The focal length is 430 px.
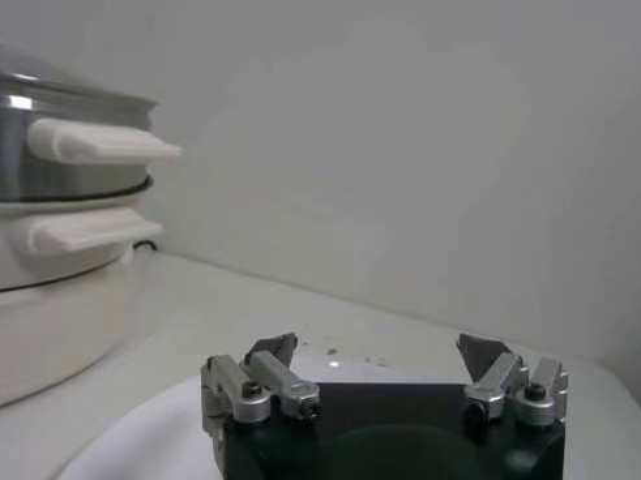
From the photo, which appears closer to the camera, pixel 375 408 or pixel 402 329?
pixel 375 408

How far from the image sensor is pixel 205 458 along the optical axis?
0.282 metres

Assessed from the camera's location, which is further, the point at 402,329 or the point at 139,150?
the point at 402,329

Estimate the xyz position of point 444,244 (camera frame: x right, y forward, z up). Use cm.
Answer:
(16.4, 55.0, -0.6)

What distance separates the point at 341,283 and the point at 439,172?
20.3 centimetres

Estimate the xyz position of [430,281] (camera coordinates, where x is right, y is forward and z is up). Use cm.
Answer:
(14.8, 56.5, -5.5)

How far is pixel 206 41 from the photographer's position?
1.945 feet

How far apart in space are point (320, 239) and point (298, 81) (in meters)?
0.212

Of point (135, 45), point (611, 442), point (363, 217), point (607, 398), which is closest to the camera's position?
point (611, 442)

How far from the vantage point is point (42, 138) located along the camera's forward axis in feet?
0.871

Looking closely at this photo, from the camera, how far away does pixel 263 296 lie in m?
0.569

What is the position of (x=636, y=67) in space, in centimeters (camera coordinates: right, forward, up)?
(35.3, 44.5, 19.4)

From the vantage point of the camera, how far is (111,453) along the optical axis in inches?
10.24

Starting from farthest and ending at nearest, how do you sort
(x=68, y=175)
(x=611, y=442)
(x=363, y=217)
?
(x=363, y=217)
(x=611, y=442)
(x=68, y=175)

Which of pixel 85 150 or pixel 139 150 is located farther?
pixel 139 150

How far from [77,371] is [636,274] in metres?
0.596

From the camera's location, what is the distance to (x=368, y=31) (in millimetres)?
525

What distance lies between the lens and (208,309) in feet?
1.680

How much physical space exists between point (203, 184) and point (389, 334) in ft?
1.120

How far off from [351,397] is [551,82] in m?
0.474

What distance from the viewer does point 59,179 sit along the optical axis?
0.291 m

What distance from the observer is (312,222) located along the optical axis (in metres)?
0.598

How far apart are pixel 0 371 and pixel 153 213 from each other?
39.4 centimetres
